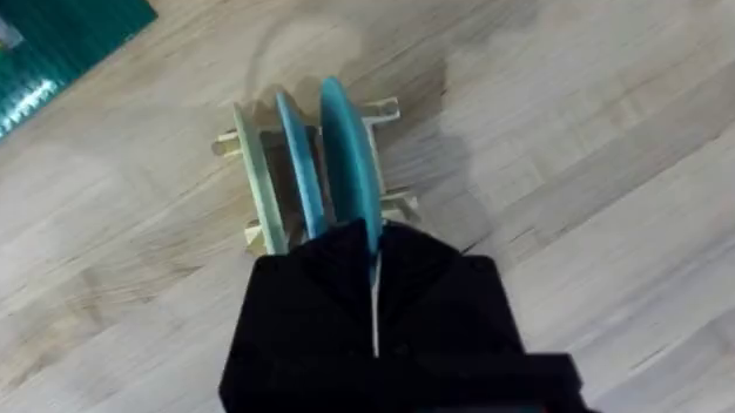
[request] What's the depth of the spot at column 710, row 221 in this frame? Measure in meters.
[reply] It's 0.350 metres away.
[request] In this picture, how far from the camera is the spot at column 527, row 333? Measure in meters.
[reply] Its depth is about 0.355 metres.
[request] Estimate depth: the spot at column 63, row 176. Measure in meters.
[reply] Somewhere near 0.306 metres.
